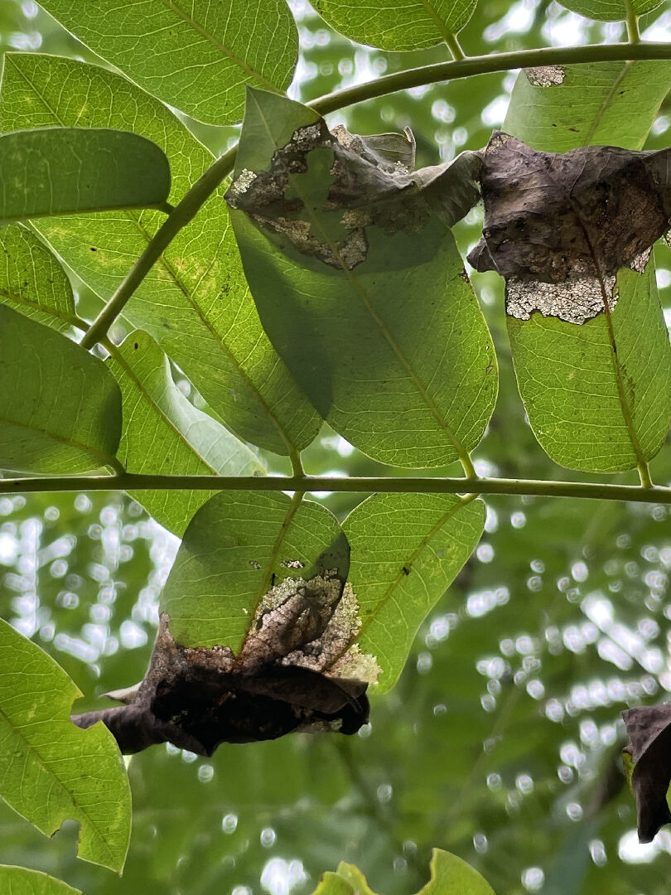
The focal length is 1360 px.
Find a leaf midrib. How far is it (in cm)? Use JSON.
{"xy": [185, 292], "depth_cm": 15.3}
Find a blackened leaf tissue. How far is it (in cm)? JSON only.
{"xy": [255, 679], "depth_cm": 15.6}
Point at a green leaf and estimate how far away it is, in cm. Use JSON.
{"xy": [366, 302], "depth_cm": 14.1}
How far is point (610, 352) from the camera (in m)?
0.149
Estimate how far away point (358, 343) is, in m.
0.143
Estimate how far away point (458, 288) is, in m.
0.142
